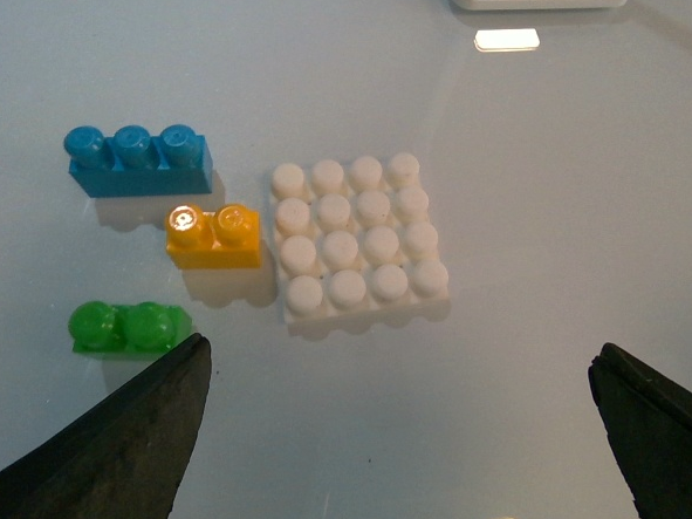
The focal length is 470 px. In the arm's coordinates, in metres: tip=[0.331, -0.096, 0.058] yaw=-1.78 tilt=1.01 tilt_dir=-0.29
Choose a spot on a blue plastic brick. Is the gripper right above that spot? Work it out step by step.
Blue plastic brick: pixel (132, 162)
Spot straight below the gripper: (314, 451)
Error right in the image ≈ -0.145 m
Error up in the image ≈ 0.181 m
Image right, in the arm's axes = (cos(yaw), sin(yaw)) = (cos(-1.78), sin(-1.78)) = (-0.208, -0.978)
Image up, in the arm's axes = (-sin(yaw), cos(yaw)) = (0.978, -0.208)
Move = error right × image right + error up × image up = -0.145 × (-0.208, -0.978) + 0.181 × (0.978, -0.208) = (0.207, 0.104) m
New position = tip + move = (0.331, -0.096) + (0.207, 0.104) = (0.538, 0.008) m
Length of the move = √(0.207² + 0.104²) = 0.232 m
Lined up (within 0.02 m)? 0.232 ≥ 0.02, so no
